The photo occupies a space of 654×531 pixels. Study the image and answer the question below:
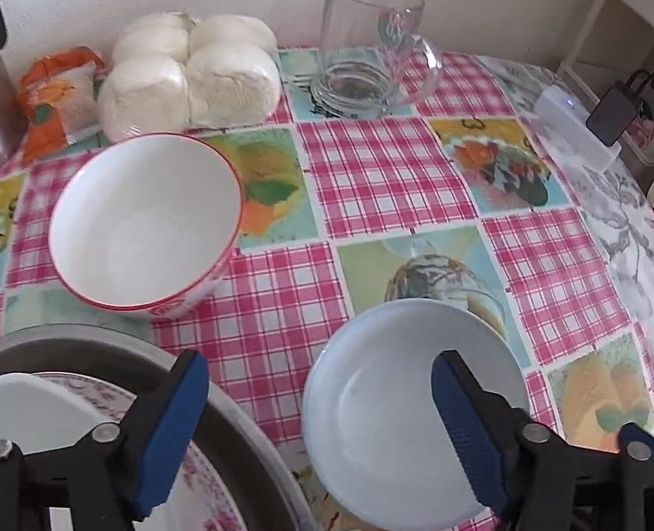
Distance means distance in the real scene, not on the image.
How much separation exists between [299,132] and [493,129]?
199 millimetres

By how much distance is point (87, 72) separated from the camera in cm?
28.2

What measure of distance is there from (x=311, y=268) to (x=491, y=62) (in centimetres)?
39.0

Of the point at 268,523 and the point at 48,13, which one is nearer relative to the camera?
the point at 268,523

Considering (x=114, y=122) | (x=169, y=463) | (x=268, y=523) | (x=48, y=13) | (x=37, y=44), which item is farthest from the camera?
(x=37, y=44)

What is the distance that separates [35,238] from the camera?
0.234 metres

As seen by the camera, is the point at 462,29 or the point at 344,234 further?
the point at 462,29

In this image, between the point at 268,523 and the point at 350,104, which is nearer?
the point at 268,523

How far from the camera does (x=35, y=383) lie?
4.36 inches

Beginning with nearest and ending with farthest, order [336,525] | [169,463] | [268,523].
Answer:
[169,463] < [268,523] < [336,525]

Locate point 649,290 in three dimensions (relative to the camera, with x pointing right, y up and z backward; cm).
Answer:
(32.1, -2.8, -28.4)

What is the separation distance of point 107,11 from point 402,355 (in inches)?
17.47

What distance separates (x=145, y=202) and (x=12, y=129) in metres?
0.203

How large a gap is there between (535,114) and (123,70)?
42.6 cm

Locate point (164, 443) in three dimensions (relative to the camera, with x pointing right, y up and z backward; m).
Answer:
(-0.037, -0.042, -0.077)

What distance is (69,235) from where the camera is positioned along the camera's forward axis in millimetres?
188

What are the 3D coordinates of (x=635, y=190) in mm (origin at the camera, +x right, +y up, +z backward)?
(375, 87, -352)

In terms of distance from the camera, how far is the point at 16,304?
0.685 ft

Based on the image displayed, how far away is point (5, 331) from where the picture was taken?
198 mm

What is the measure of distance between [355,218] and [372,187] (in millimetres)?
33

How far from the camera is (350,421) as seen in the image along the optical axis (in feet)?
0.602

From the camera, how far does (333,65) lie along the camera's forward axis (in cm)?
29.6

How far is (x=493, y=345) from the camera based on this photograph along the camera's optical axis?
18.6 cm
